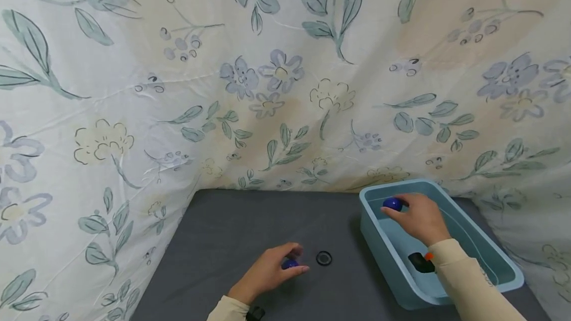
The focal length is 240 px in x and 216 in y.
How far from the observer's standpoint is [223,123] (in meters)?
0.669

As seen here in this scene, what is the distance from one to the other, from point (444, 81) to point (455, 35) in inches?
3.91

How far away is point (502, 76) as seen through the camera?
0.505 meters

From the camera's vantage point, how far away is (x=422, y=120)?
595 mm

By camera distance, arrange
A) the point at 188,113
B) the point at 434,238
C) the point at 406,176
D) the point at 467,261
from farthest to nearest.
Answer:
the point at 406,176 > the point at 188,113 > the point at 434,238 > the point at 467,261

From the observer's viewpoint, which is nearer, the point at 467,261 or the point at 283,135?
the point at 467,261

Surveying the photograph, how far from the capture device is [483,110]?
0.567 meters

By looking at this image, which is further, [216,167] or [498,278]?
[216,167]

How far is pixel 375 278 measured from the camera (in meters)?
0.634

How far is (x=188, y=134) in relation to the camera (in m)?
0.602

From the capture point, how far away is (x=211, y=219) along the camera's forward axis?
81.2 centimetres

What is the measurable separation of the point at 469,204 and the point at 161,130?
0.991m

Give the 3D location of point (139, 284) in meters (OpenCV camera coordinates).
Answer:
(-0.392, 0.369, 0.625)

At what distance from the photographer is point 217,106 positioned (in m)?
0.622

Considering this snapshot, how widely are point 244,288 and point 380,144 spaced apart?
20.41 inches

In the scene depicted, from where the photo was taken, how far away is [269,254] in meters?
0.500

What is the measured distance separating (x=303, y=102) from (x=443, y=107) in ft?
1.078

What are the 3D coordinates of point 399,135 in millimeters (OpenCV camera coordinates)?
(305, -74, 632)

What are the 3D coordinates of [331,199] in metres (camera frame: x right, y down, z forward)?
(0.172, 0.160, 0.875)

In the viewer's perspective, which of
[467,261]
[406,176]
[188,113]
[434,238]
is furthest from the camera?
[406,176]

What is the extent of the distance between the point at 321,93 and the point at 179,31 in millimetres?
321

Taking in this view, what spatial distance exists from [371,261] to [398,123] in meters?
0.432

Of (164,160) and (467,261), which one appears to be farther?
(164,160)
